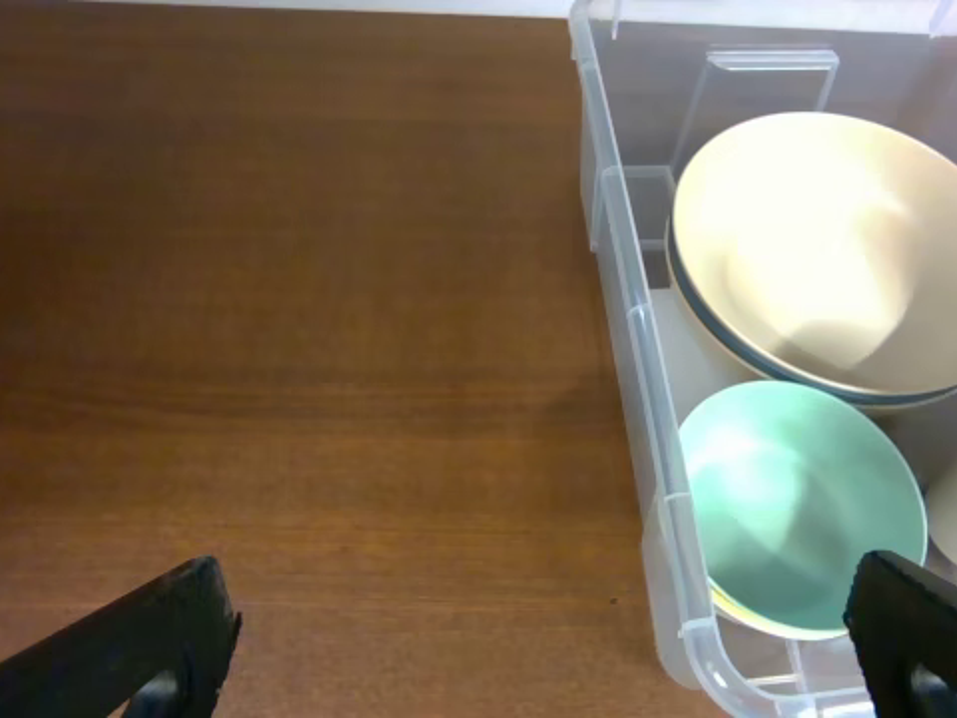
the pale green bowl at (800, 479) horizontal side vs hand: right
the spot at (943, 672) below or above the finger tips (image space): below
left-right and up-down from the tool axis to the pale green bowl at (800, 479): right 13.7 cm; down 13.9 cm
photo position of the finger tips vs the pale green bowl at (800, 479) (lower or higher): lower
